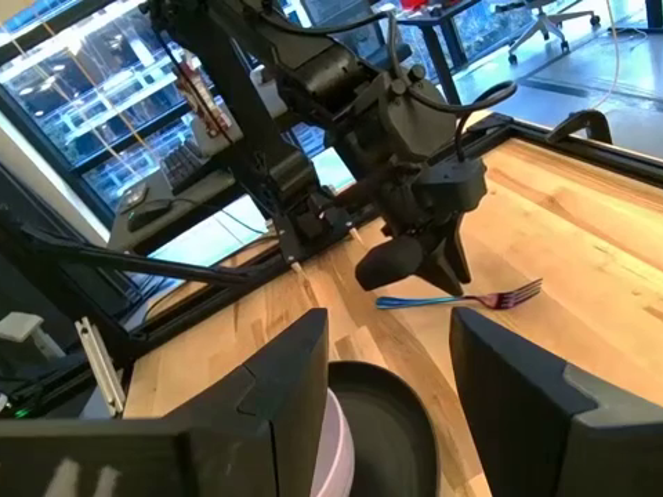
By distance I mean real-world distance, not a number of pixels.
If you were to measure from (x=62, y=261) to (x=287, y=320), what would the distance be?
0.336m

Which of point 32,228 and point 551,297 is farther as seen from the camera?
point 32,228

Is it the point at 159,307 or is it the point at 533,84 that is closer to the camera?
the point at 159,307

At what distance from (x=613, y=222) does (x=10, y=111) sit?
396.9cm

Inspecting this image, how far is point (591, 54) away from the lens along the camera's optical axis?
303.0cm

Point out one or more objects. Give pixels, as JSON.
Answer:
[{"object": "fork", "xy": [463, 298]}]

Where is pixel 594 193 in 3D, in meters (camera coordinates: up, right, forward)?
(0.067, 0.322, 0.529)

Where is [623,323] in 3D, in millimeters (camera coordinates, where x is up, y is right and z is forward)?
(-66, 257, 378)

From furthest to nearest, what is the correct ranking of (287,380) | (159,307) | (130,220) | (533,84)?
(533,84), (130,220), (159,307), (287,380)

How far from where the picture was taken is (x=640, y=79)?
2474 mm

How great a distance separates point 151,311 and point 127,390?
18.0 centimetres

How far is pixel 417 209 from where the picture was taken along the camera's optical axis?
1.415ft

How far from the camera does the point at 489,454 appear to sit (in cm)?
8.2

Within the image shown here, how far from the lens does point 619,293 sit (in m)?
0.404

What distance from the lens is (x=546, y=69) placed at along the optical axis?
318.5cm

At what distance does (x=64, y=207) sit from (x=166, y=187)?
8.422 ft

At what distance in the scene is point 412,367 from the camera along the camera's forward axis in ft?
1.489

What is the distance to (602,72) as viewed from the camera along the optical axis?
2744 mm
